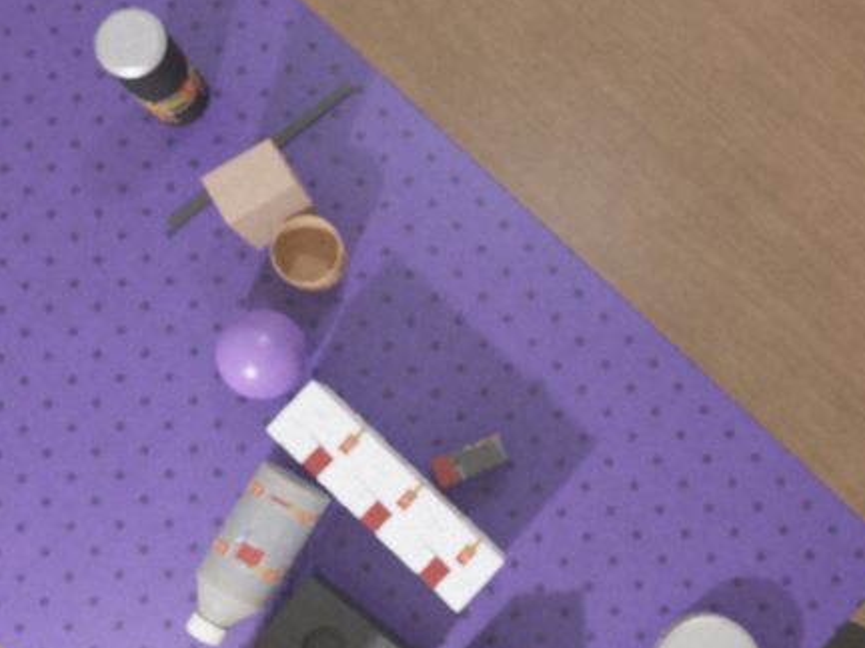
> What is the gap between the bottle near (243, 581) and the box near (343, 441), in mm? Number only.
12
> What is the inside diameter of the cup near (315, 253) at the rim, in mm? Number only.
55
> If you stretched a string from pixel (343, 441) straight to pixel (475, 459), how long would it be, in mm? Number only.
108
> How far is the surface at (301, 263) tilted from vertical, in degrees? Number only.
90
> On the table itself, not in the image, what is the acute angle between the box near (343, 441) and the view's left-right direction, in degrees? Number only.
43
